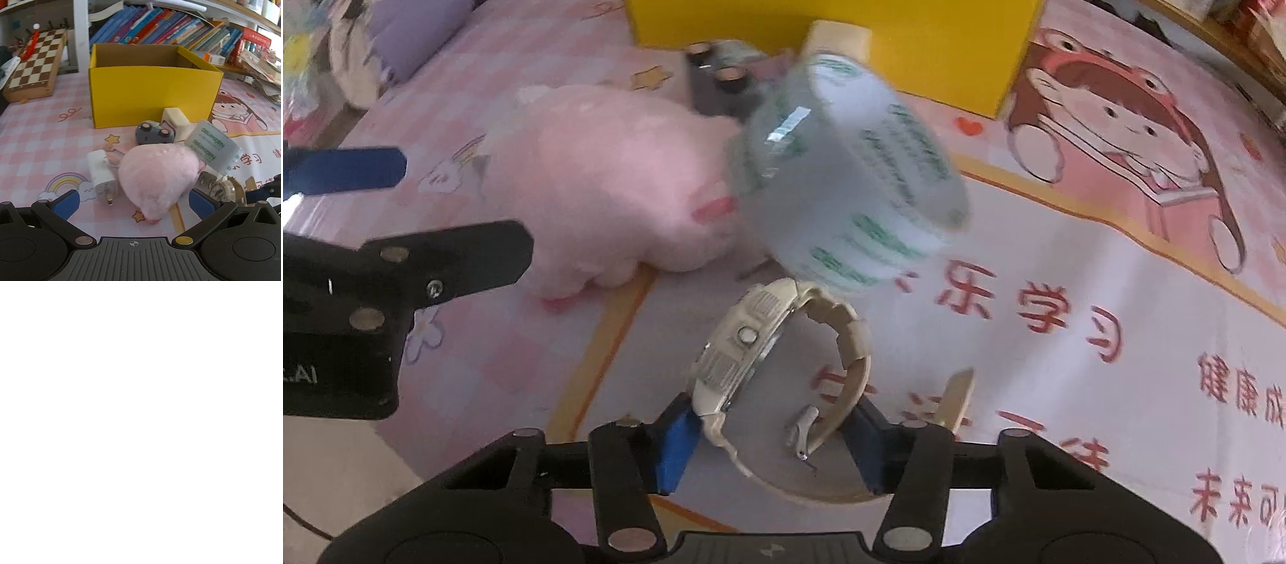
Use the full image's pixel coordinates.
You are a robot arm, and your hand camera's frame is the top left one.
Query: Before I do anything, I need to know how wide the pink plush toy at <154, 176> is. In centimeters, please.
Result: 9.0 cm
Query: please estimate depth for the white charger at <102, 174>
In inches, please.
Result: 7.5 in
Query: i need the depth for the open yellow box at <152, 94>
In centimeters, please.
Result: 27.6 cm
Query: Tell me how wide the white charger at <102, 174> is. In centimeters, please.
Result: 2.6 cm
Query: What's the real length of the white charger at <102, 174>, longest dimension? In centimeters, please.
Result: 7.0 cm
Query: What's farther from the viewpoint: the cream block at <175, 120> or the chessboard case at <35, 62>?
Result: the chessboard case
